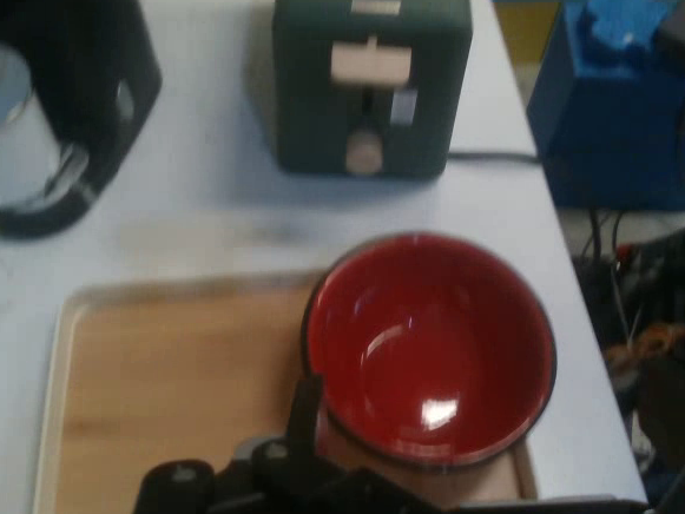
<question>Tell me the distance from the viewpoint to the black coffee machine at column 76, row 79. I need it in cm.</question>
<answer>50.3 cm</answer>
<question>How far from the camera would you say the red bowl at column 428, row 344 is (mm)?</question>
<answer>479 mm</answer>
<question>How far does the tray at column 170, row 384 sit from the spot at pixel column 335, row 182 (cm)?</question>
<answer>20.6 cm</answer>
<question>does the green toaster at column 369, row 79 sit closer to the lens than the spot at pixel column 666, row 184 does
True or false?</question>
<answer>true</answer>
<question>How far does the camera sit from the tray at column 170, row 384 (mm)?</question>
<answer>470 mm</answer>
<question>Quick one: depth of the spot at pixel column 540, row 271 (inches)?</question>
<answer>21.0 in</answer>
